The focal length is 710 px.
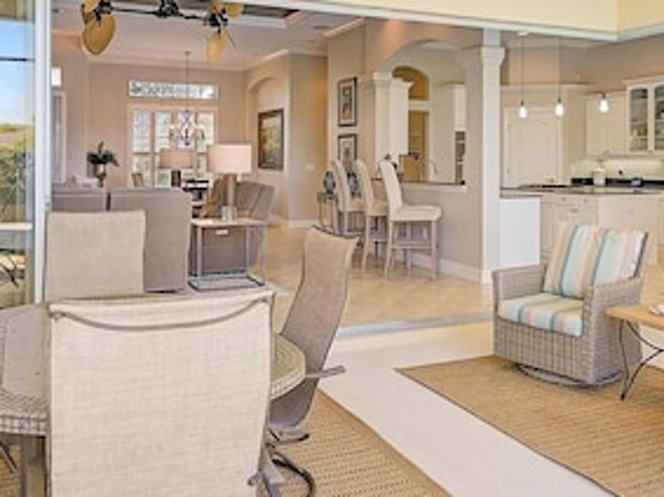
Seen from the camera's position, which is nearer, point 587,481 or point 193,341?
point 193,341

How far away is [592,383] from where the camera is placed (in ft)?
12.9

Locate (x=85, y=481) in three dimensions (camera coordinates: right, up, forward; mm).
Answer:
(-547, -511, 1685)

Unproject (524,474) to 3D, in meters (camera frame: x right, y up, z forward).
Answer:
(0.79, -0.91, 3.04)

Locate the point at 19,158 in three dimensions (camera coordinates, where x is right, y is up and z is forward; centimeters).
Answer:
(-176, 52, 404)

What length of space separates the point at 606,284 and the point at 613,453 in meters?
1.05

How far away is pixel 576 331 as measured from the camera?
3877 millimetres

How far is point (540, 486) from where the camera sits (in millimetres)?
2932

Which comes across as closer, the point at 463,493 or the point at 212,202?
the point at 463,493

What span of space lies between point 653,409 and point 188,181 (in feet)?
33.3

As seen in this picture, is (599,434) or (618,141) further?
(618,141)

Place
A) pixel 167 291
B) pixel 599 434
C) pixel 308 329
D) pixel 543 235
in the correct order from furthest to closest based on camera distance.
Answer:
pixel 543 235, pixel 167 291, pixel 599 434, pixel 308 329

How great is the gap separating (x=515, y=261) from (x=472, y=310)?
163 centimetres

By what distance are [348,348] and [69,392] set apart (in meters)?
3.44

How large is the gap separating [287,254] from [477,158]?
9.85ft

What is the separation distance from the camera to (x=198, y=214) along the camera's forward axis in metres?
9.83

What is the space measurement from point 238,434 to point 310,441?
5.35ft

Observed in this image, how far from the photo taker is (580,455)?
317cm

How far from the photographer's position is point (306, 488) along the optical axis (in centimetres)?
290

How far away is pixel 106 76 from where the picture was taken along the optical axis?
40.7 ft

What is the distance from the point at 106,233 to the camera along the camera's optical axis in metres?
3.45

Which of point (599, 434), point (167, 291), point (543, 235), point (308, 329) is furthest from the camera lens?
point (543, 235)

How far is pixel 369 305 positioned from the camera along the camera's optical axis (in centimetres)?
602
